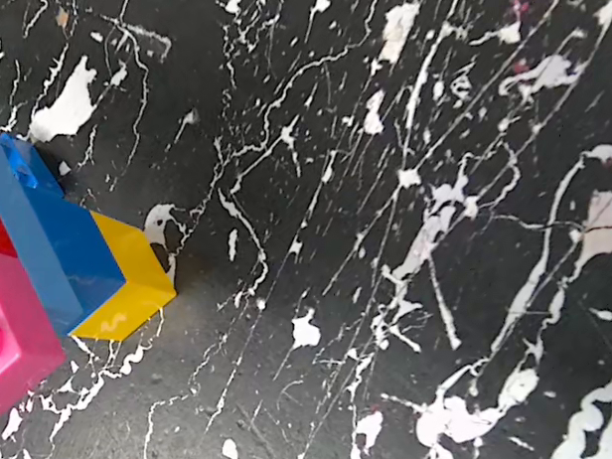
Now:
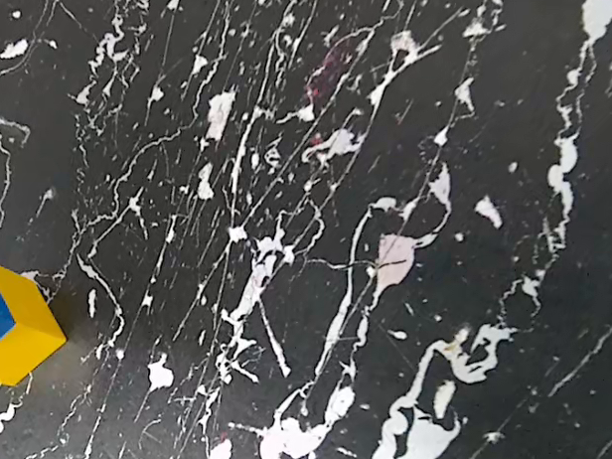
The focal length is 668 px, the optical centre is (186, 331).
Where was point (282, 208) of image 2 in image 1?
[468, 150]
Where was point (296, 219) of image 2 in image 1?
[485, 164]
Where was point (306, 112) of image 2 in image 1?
[510, 32]
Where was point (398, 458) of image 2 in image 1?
[587, 458]
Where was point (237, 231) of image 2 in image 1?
[409, 175]
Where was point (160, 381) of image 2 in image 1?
[305, 338]
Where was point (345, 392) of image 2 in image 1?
[526, 375]
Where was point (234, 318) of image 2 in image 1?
[398, 276]
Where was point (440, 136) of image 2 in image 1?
out of view
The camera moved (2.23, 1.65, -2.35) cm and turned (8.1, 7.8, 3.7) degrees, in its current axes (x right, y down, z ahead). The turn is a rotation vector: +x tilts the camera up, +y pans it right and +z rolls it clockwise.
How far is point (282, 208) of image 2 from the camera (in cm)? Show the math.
Match in image 1: (468, 150)
Lens distortion: small, but non-square pixels can throw off triangulation
Depth by eye ≈ 26.7 cm
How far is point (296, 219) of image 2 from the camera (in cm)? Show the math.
Match in image 1: (485, 164)
Lens distortion: small, but non-square pixels can throw off triangulation
Depth by eye ≈ 26.4 cm
